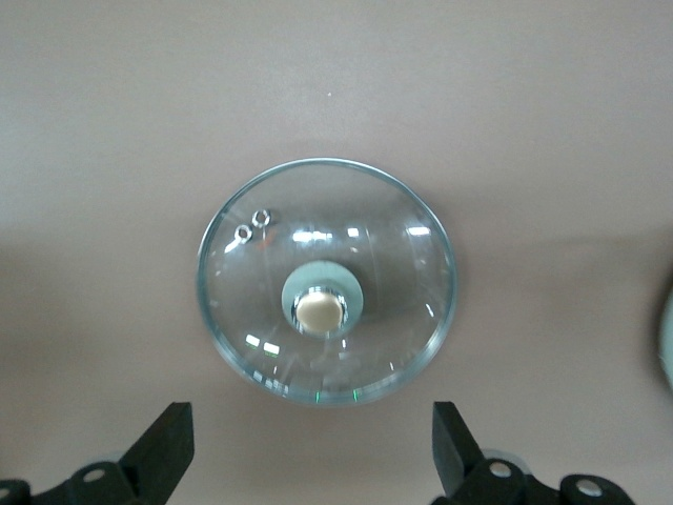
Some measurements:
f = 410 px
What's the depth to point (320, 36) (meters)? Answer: 0.341
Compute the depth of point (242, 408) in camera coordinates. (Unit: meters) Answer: 0.435
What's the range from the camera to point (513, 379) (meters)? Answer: 0.422
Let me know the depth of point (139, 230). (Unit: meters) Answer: 0.387
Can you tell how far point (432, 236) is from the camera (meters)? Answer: 0.383
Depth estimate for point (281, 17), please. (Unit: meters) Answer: 0.337
